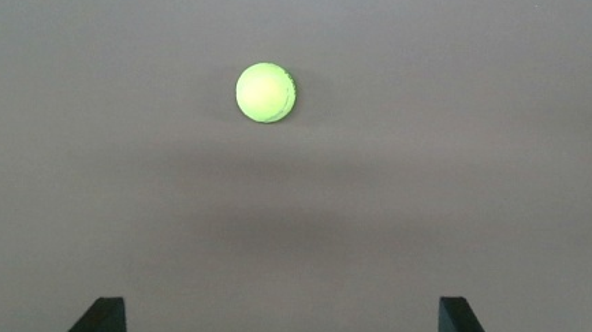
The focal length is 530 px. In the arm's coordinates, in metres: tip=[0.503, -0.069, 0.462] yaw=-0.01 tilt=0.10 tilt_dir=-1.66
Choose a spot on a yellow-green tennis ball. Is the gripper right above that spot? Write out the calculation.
Yellow-green tennis ball: pixel (265, 86)
Where the gripper would land: (311, 86)
Offset right in the image ≈ -0.047 m
Offset up in the image ≈ 0.009 m
Image right, in the arm's axes = (cos(yaw), sin(yaw)) = (cos(-0.01), sin(-0.01)) = (1.000, -0.010)
Image up, in the arm's axes = (-sin(yaw), cos(yaw)) = (0.010, 1.000)
Move = offset right × image right + offset up × image up = -0.047 × (1.000, -0.010) + 0.009 × (0.010, 1.000) = (-0.047, 0.009) m
Goal = tip + move = (0.503, -0.069) + (-0.047, 0.009) = (0.456, -0.060) m
Distance to move = √((-0.047)² + 0.009²) = 0.048 m
Lined up (within 0.02 m)? 0.048 ≥ 0.02, so no
